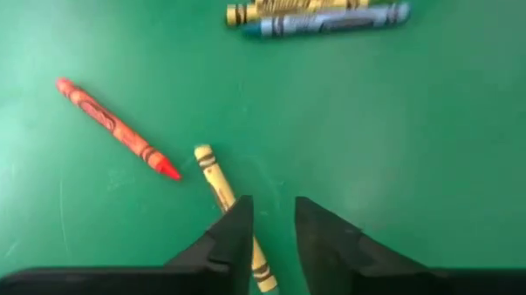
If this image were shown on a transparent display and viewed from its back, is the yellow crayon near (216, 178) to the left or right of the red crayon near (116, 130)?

left

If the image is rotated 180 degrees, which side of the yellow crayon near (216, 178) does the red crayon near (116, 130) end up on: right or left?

right

